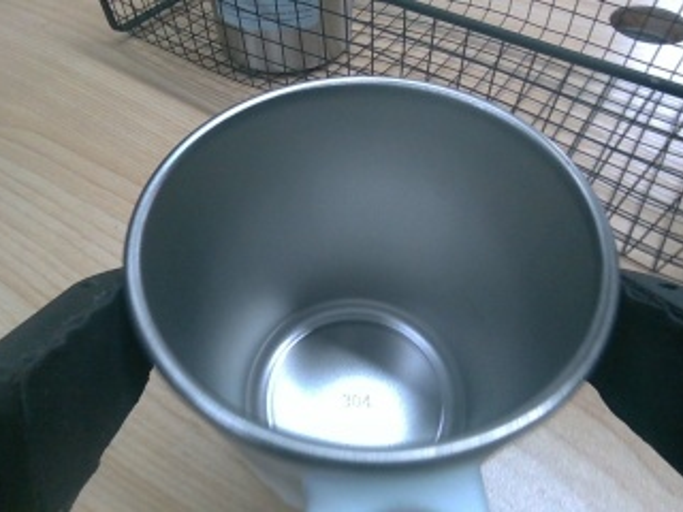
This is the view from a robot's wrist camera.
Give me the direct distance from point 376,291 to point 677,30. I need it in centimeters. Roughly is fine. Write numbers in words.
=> Thirty-one centimetres.
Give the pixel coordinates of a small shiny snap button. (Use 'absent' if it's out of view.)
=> absent
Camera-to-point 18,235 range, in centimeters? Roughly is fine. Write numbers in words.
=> Twenty-one centimetres.
